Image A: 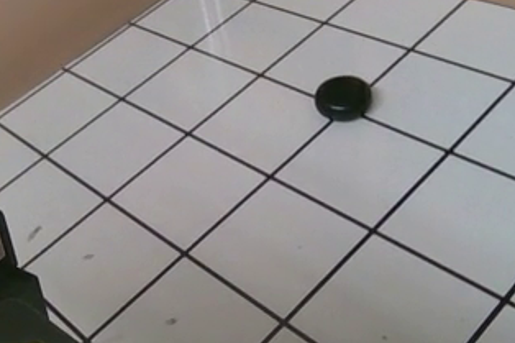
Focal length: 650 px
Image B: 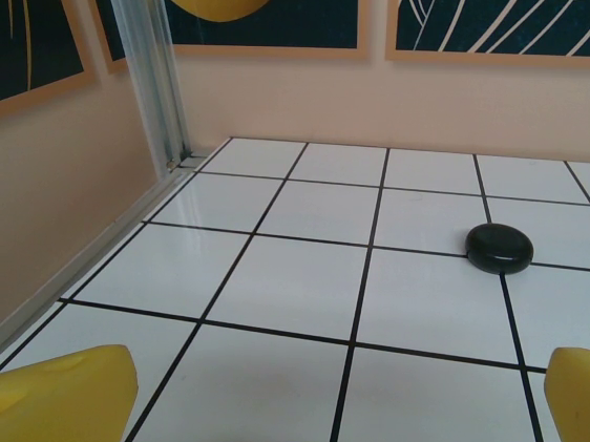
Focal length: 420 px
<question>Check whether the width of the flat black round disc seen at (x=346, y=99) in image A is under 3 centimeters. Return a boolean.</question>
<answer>False</answer>
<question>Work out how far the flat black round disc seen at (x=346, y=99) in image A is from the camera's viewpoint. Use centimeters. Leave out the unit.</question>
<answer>55.5</answer>
